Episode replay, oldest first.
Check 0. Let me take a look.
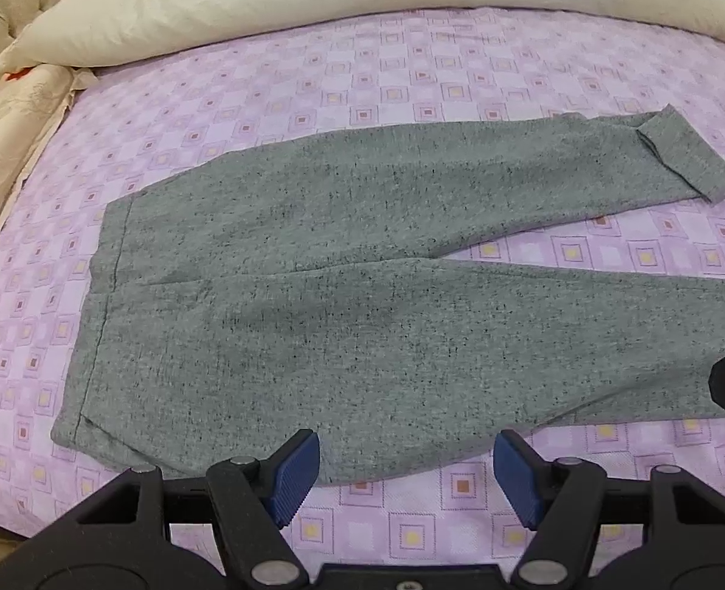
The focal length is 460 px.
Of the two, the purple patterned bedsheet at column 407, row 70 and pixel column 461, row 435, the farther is the purple patterned bedsheet at column 407, row 70.
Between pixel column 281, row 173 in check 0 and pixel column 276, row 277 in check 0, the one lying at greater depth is pixel column 281, row 173 in check 0.
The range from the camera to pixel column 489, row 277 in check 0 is 37.4 centimetres.
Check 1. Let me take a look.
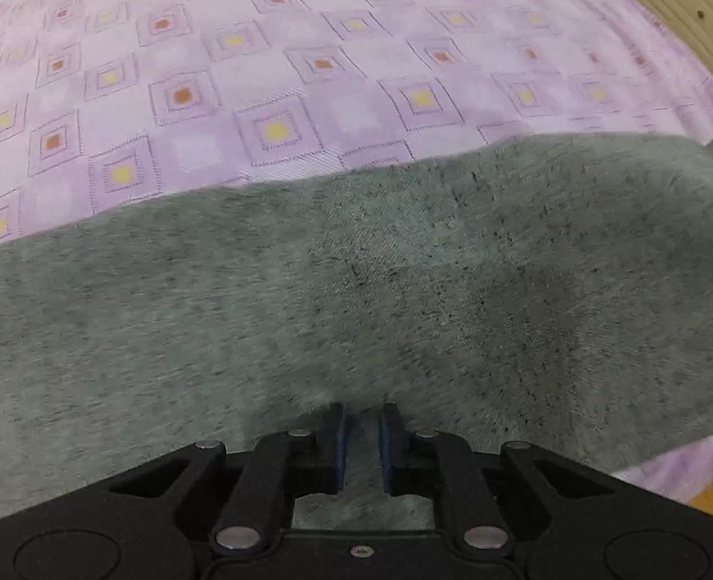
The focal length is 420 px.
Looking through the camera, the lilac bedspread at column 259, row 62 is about 23.0 centimetres away.
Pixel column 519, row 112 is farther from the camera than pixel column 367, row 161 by 3.8 centimetres.
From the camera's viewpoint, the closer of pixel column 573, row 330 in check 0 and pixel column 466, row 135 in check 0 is pixel column 573, row 330 in check 0.
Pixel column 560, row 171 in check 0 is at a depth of 43.5 centimetres.
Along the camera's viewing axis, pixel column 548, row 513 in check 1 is 6.4 centimetres out.
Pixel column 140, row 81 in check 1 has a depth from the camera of 21.5 centimetres.
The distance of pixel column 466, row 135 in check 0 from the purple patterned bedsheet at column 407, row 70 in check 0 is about 16.4 centimetres.
